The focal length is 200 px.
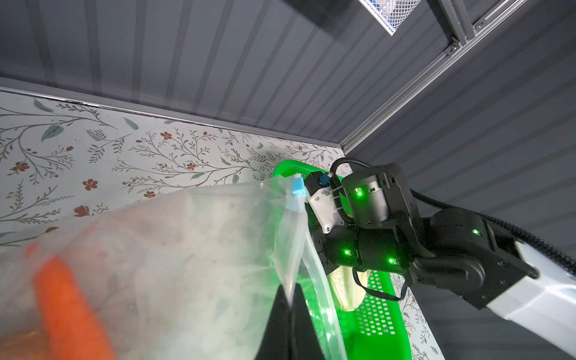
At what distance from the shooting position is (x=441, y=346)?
59.2cm

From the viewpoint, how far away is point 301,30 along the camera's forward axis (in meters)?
0.405

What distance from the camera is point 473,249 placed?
0.594 feet

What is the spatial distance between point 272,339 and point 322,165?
61.8cm

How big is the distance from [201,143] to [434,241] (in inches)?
17.00

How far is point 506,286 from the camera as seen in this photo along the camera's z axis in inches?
6.85

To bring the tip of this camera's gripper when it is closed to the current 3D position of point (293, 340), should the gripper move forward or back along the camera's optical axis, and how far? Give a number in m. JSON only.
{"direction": "back", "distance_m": 0.030}

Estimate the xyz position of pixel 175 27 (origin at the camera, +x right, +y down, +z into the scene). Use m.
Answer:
(-0.188, -0.237, 0.335)

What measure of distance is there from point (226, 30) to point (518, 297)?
50.0cm

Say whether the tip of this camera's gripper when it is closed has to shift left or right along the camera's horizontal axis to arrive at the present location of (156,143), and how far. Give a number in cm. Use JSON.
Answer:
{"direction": "left", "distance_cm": 24.9}

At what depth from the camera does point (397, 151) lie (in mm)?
696

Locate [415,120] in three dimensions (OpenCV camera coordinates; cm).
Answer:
(41.1, -18.1, 65.5)

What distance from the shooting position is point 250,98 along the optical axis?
50.7cm

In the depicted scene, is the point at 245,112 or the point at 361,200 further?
the point at 245,112

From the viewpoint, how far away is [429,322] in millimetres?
615

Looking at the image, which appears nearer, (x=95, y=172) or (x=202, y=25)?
(x=95, y=172)

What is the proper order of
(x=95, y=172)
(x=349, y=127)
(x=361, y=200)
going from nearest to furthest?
(x=361, y=200)
(x=95, y=172)
(x=349, y=127)

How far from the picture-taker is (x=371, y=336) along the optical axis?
1.322ft

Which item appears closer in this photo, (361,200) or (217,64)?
(361,200)

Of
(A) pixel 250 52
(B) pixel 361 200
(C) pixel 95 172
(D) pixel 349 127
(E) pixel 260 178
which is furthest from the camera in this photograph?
(D) pixel 349 127

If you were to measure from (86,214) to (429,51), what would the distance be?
81.9 cm

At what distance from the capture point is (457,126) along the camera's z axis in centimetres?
57.2

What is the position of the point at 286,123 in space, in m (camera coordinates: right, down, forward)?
(-0.005, -0.165, 0.632)

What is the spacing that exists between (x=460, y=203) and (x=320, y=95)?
484 millimetres

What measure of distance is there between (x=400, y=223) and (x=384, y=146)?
0.574 m

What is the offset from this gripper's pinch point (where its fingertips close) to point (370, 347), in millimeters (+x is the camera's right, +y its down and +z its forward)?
(159, 252, 296)

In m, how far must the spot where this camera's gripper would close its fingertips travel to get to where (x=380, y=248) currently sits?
0.186
